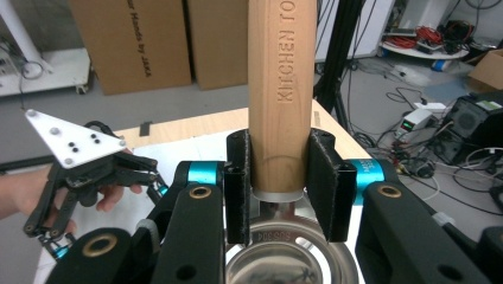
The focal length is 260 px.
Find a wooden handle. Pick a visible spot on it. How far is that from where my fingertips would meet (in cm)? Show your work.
Where the fingertips would meet: at (271, 156), depth: about 11.2 cm
Wooden handle: at (281, 19), depth: about 8.7 cm
Forward = object depth - fingertip depth = 8.7 - 11.2 = -2.5 cm
Right of the fingertips: about 0.1 cm
Down from the fingertips: about -4.8 cm
Total distance = sqrt(forward^2 + right^2 + down^2) = sqrt((-2.5)^2 + 0.1^2 + (-4.8)^2) = 5.4 cm
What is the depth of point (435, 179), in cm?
135.4
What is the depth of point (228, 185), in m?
0.077
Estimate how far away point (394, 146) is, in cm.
150.5
